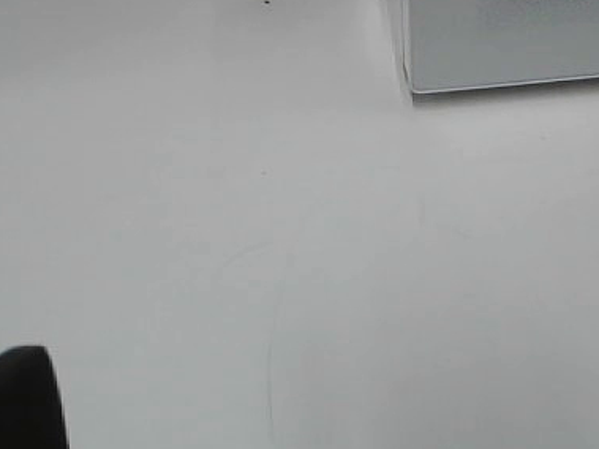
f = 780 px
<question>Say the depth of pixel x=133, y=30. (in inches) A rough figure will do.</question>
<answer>Somewhere near 25 in.</answer>
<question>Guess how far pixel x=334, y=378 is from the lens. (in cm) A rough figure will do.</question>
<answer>I'd estimate 40 cm.</answer>
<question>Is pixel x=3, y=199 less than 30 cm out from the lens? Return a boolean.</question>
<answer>False</answer>
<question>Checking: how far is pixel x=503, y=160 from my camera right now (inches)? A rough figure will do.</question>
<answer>Looks like 19 in.</answer>
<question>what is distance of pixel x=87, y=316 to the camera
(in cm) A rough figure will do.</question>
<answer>Roughly 45 cm from the viewpoint.</answer>
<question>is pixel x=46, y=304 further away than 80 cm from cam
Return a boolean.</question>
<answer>False</answer>
